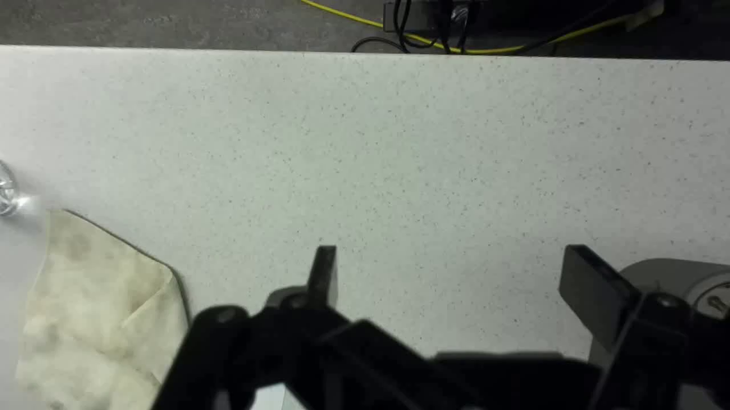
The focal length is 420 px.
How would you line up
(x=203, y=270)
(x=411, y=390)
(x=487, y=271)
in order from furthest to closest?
(x=203, y=270) → (x=487, y=271) → (x=411, y=390)

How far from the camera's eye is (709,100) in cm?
31.1

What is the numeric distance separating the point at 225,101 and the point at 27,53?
0.855 feet

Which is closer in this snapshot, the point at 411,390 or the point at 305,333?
the point at 411,390

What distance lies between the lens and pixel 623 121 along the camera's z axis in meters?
0.328

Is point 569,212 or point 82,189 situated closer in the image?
point 569,212

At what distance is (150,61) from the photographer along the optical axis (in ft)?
1.444

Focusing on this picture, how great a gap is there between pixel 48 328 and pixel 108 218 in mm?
190

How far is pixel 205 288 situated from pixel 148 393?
175 millimetres

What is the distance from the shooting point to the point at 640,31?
106.6 centimetres

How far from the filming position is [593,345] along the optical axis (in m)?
0.370

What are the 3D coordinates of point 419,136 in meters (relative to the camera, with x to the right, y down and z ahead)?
(0.047, -0.062, 0.376)

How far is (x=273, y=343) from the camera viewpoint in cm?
11.3

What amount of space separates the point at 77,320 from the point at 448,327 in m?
0.469

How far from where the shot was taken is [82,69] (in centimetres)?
46.2

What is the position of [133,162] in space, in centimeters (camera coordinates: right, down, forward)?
(-26.2, -5.0, 47.0)

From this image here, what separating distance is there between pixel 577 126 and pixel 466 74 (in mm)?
99

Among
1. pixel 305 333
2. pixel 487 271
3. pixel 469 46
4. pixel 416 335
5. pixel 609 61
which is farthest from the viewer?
pixel 469 46

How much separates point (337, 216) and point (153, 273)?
9.63 inches

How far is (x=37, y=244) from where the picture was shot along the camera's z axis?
0.537 m

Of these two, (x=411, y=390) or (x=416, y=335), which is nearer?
(x=411, y=390)

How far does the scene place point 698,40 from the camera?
103.8 cm

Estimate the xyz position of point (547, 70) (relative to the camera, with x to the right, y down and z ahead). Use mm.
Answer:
(146, -109, 337)
